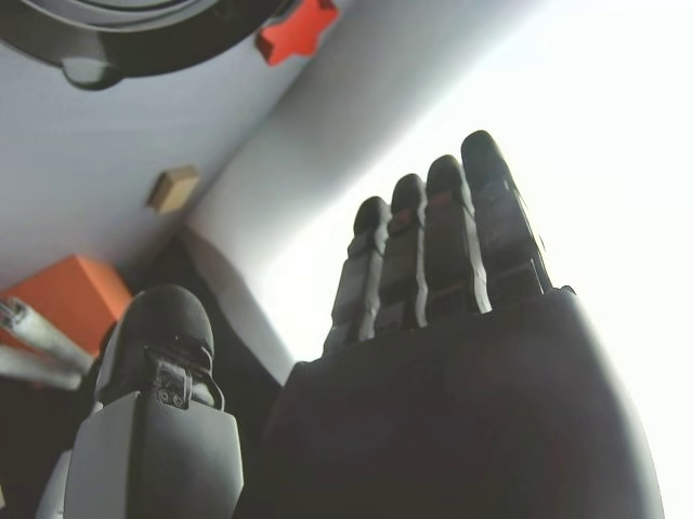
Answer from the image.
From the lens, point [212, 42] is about 199 mm away.
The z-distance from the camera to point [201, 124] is 295 mm.
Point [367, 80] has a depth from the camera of 298 mm.
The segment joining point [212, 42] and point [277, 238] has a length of 241 mm.
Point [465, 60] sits 266 mm from the camera.
